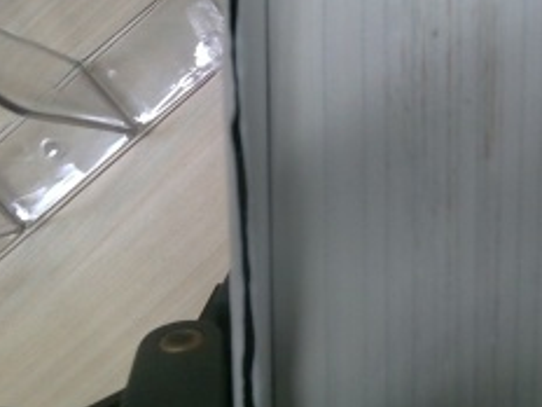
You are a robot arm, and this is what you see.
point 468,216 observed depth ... 5.9 centimeters
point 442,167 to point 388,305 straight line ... 1.8 centimeters
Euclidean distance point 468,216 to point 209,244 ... 23.4 centimeters
